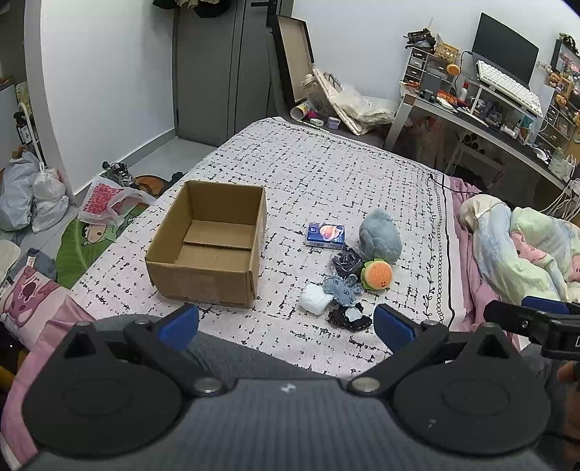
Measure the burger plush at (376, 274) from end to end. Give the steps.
Actual size ≈ 5.4 cm
Edges: (376, 260), (376, 292)
Size in pixels = 292 - 260 = 32 px
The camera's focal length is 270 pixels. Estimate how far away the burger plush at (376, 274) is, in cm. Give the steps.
Depth = focal length × actual size / size in pixels = 270 × 5.4 / 32 = 45.6 cm
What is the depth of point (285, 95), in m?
1.01
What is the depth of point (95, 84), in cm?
93.3
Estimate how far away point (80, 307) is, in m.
0.35
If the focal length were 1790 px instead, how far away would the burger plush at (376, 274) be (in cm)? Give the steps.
Depth = focal length × actual size / size in pixels = 1790 × 5.4 / 32 = 302.1 cm
